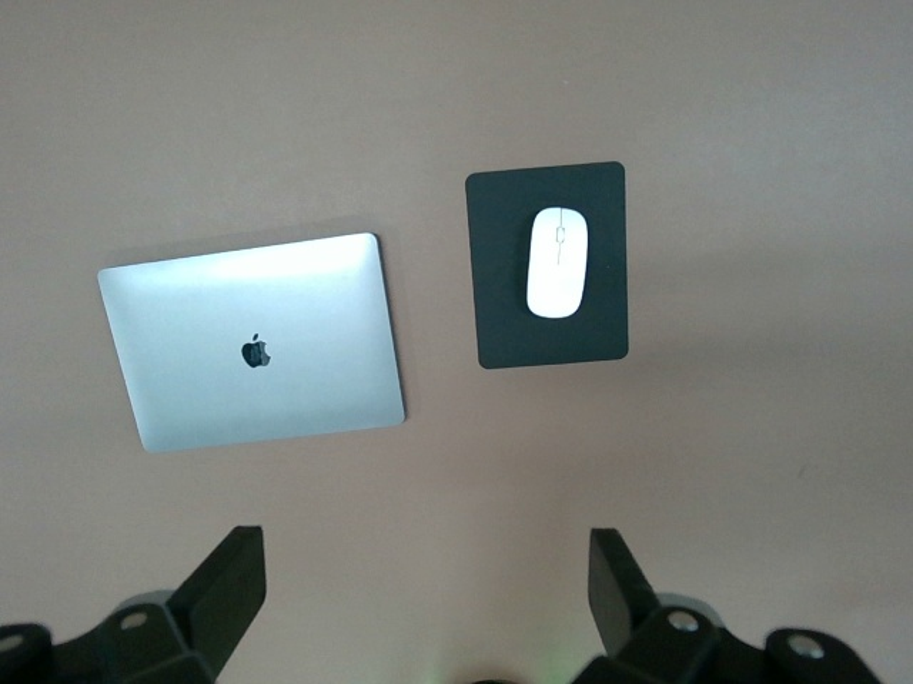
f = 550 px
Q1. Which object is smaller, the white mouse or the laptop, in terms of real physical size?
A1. the white mouse

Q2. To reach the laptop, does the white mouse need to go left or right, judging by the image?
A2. left

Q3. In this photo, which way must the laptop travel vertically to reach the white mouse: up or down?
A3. up

